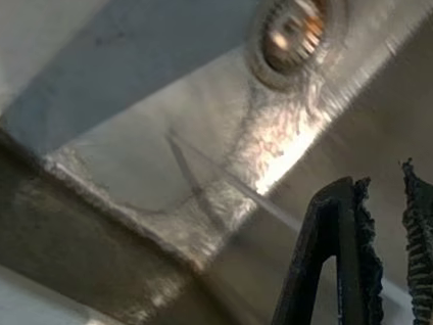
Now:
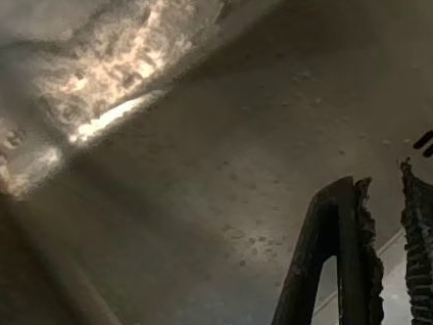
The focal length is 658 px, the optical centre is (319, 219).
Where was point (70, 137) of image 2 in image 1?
[228, 225]
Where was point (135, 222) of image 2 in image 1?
[275, 276]
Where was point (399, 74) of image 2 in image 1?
out of view
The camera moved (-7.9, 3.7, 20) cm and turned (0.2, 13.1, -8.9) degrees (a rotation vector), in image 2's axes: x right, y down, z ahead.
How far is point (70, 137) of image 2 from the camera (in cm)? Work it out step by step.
In image 1: (228, 225)
Lens distortion: small
Corrected for the turn = (228, 225) rotated by (-0.2, -13.1, 8.9) degrees = (67, 201)
Disparity in y = 201 − 137 = 64 px
Pixels from centre = 201 − 219 = -18 px
Depth = (focal length × move down − pixels from centre × move ahead) / disparity = (658 × 3.7 − (-18) × 20) / 64 = (2434.6 − (-360)) / 64 = 2794.6 / 64 = 43.7 cm
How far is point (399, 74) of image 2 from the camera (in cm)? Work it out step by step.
In image 1: out of view, so can't triangulate
Estimated depth ≈ 45.2 cm
